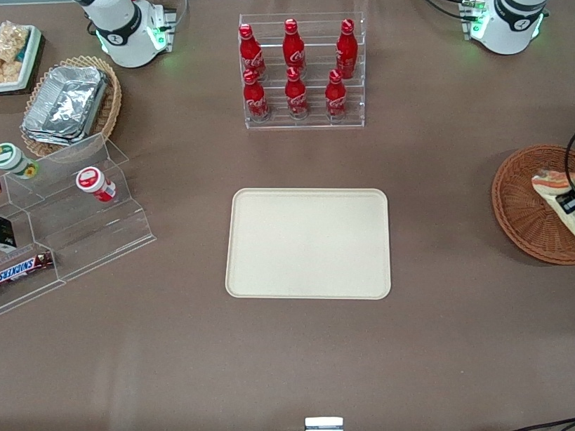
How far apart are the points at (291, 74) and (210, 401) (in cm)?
72.3
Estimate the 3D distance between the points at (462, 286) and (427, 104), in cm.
46.8
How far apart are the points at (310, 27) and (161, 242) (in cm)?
70.8
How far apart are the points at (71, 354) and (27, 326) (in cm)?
12.9
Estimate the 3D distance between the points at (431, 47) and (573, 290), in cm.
70.3
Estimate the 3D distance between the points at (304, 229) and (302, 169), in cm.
15.6
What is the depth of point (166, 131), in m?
1.211
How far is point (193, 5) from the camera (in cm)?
136.6
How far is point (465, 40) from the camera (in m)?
1.280
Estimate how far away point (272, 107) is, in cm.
122.0
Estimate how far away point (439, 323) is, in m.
1.002
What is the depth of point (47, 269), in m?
1.078
